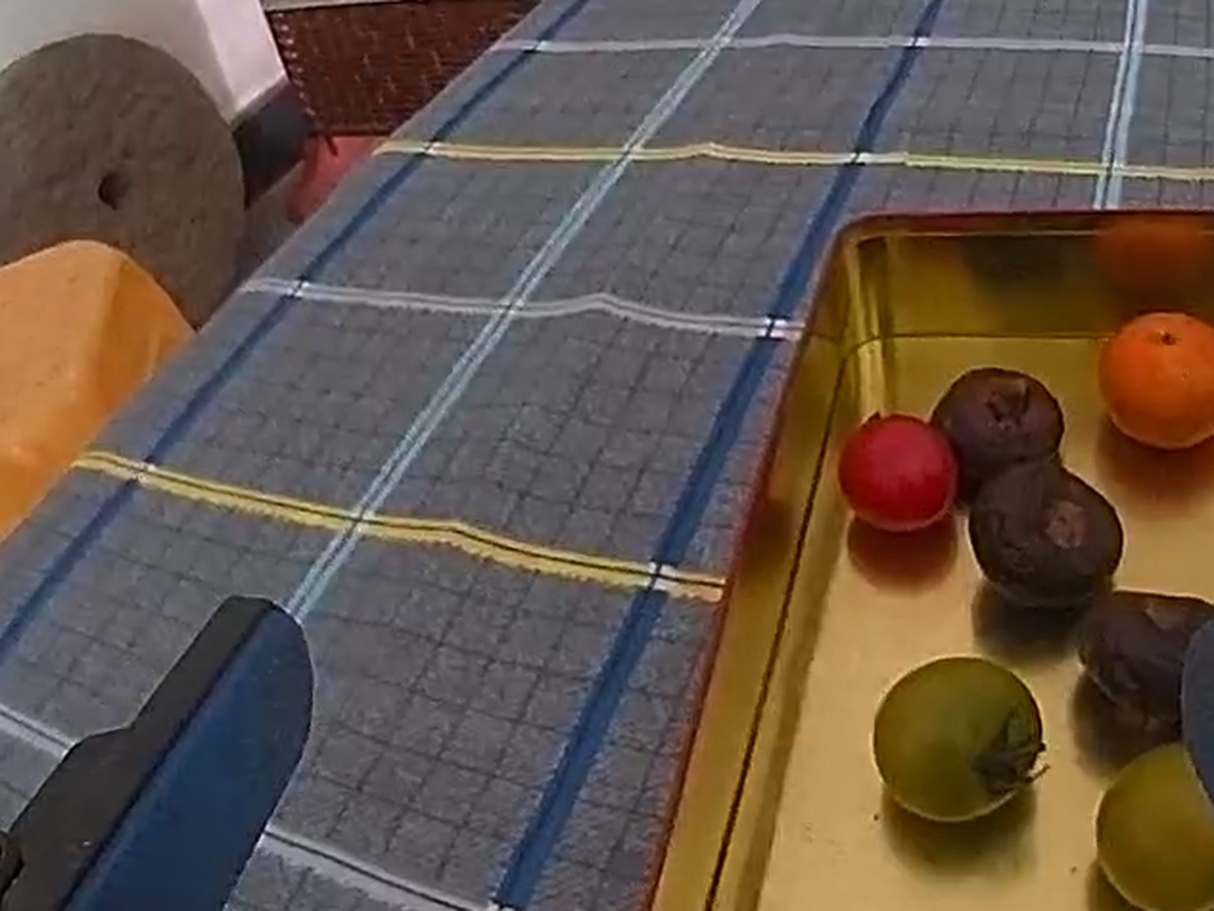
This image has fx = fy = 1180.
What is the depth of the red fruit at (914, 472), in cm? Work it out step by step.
True size ≈ 3.1 cm
Edges: (839, 472), (957, 472)
Size in pixels = 957 - 839 = 118 px
Distance from the camera = focal length · true size / size in pixels = 1180 · 3.1 / 118 = 31.0 cm
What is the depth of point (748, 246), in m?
0.443
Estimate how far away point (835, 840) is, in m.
0.246
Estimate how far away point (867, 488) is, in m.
0.305
